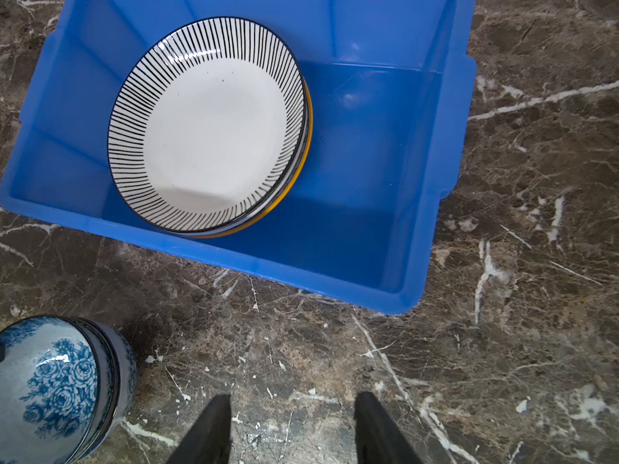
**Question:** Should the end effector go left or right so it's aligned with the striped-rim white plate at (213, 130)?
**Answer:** Left, judging by the image.

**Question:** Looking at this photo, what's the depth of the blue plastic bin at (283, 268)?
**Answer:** I'd estimate 18.9 cm.

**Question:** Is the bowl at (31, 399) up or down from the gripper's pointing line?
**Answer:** Go down.

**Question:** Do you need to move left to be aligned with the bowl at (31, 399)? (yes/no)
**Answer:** Yes.

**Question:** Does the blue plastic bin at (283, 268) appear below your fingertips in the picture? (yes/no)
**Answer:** No.

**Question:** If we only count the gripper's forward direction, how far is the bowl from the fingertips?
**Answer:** It's 11.5 cm.

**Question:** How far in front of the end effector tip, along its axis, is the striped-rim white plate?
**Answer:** Roughly 25.8 cm.

